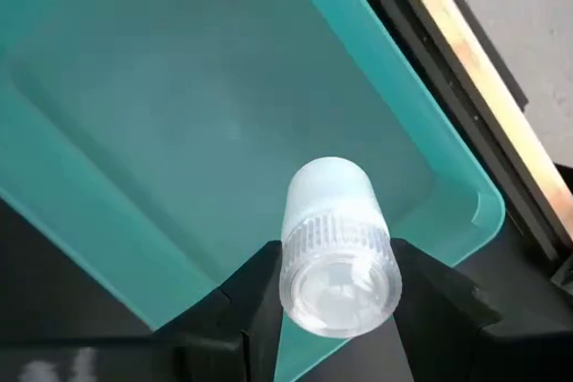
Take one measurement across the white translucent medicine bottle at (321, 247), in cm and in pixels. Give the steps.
Actual span ~ 2.8 cm
Opposite edges: (283, 247), (390, 247)
Apparent span = 390 - 283 = 107 px
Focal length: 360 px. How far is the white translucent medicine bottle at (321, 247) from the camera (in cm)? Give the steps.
Distance from the camera = focal length * actual span / apparent span = 360 * 2.8 / 107 = 9.4 cm
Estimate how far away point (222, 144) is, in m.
0.238
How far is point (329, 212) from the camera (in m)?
0.101
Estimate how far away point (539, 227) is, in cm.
25.4
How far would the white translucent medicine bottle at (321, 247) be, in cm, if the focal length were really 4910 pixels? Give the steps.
Distance from the camera = focal length * actual span / apparent span = 4910 * 2.8 / 107 = 128.5 cm
